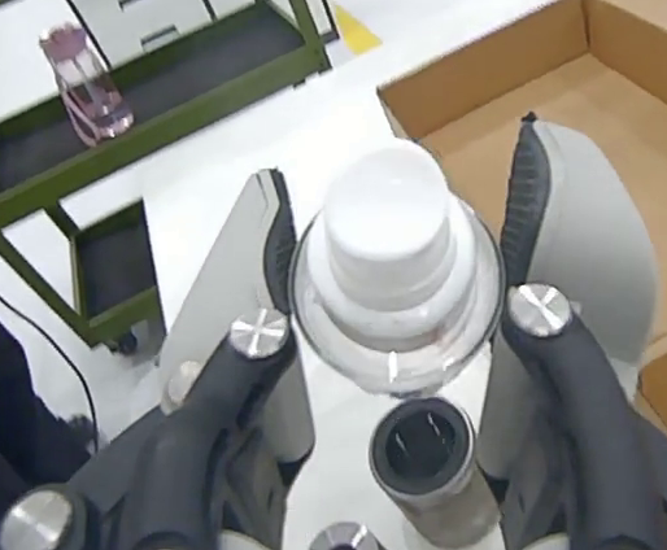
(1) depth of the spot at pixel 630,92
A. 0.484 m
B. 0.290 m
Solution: A. 0.484 m
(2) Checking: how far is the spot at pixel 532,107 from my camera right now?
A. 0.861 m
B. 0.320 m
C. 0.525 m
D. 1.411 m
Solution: C. 0.525 m
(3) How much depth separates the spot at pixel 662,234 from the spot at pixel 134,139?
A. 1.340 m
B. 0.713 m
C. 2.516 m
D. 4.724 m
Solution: B. 0.713 m
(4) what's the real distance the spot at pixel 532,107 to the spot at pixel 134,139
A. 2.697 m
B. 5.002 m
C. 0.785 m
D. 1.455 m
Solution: C. 0.785 m
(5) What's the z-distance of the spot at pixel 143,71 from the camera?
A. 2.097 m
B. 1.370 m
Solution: B. 1.370 m
